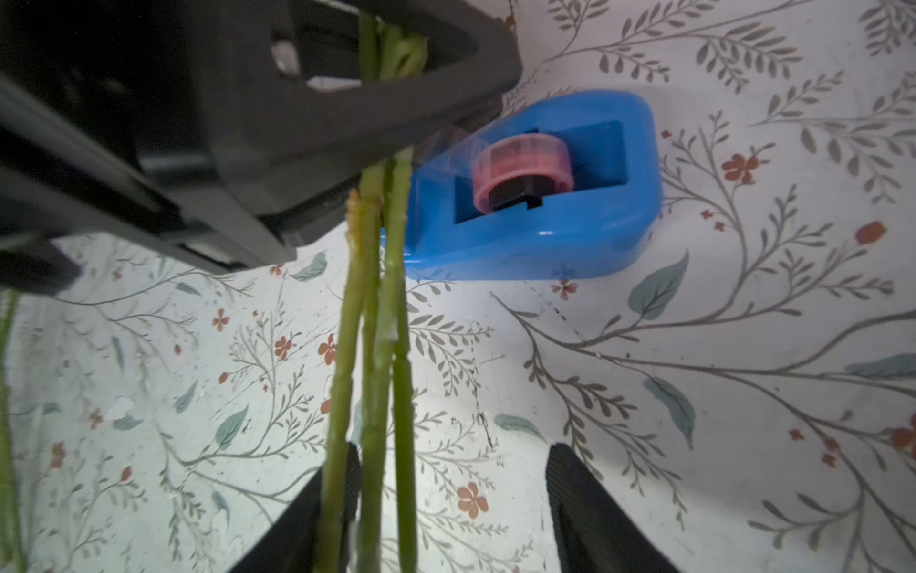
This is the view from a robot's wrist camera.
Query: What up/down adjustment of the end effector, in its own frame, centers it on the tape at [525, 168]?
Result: Move 0.071 m up.
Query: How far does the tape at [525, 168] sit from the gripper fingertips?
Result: 0.089 m, roughly.
